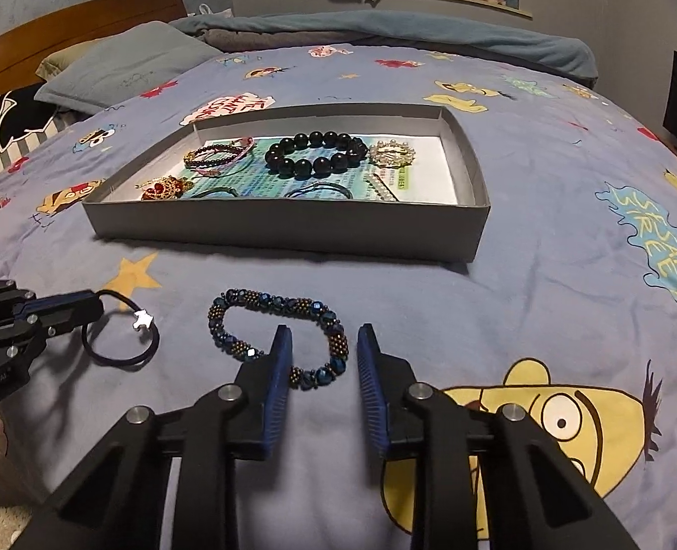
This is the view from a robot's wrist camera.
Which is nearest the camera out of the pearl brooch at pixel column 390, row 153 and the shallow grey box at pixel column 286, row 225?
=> The shallow grey box.
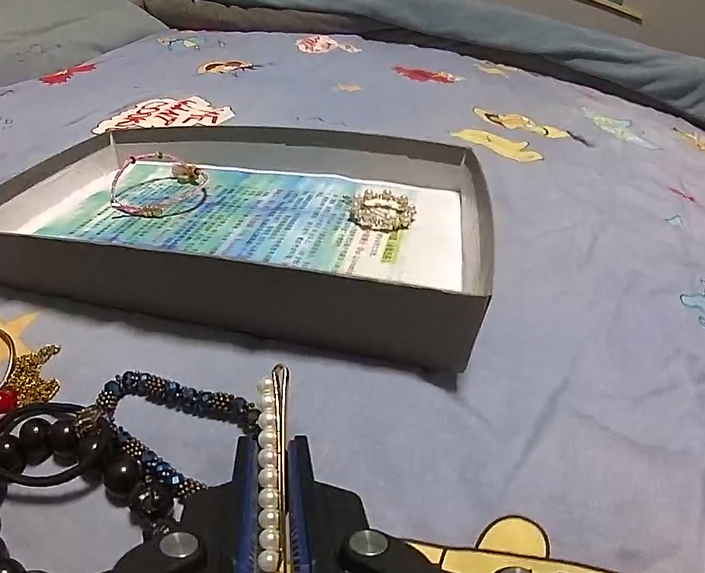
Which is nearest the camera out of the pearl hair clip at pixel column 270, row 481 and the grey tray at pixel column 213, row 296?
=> The pearl hair clip.
